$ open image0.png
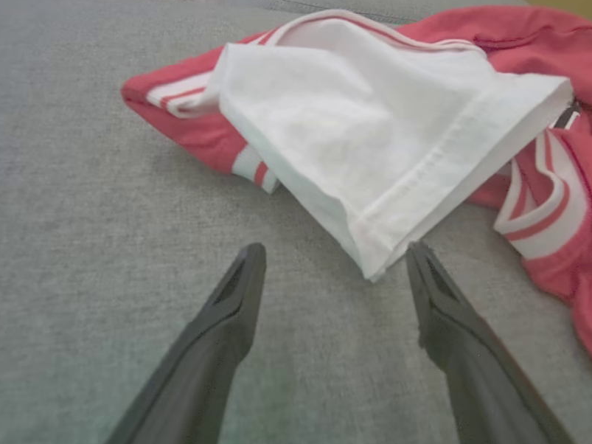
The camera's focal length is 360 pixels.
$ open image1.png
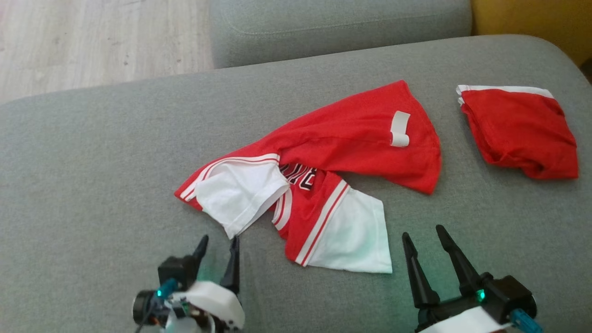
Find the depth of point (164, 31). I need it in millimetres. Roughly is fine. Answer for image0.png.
Approx. 230mm

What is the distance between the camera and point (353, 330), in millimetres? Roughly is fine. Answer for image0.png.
Approx. 110mm

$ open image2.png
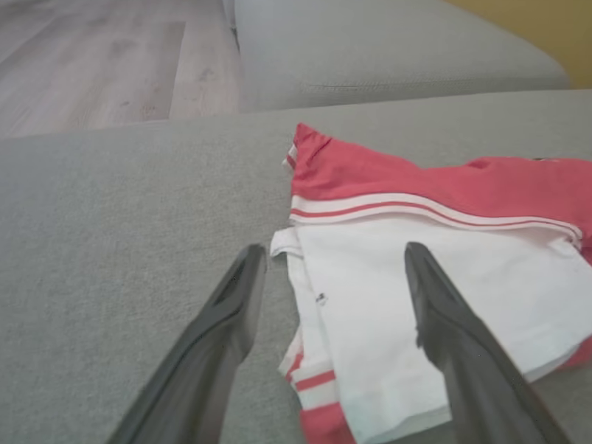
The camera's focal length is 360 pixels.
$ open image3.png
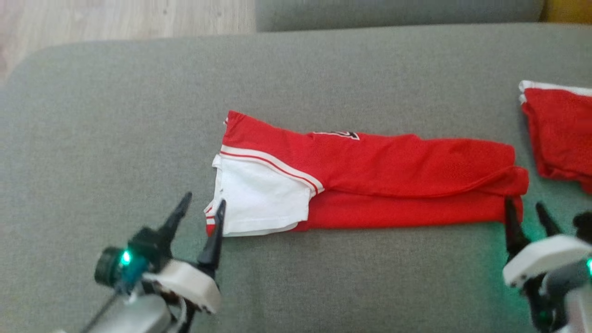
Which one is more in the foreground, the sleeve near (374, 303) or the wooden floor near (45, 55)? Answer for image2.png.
The sleeve

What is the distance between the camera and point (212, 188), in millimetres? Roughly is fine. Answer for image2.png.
Approx. 260mm

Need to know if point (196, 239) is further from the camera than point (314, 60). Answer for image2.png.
Nope

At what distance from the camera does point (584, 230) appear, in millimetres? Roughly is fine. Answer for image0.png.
Approx. 112mm

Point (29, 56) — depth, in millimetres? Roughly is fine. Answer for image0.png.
Approx. 189mm

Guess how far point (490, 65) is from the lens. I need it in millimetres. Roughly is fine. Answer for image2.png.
Approx. 574mm

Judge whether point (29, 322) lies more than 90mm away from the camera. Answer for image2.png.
Yep

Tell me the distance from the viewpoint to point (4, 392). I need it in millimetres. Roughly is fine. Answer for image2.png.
Approx. 161mm

